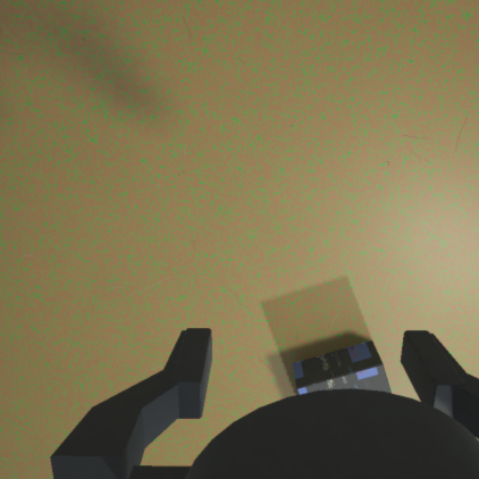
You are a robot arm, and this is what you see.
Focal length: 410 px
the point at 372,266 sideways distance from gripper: Right 7 centimetres
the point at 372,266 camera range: 31 centimetres
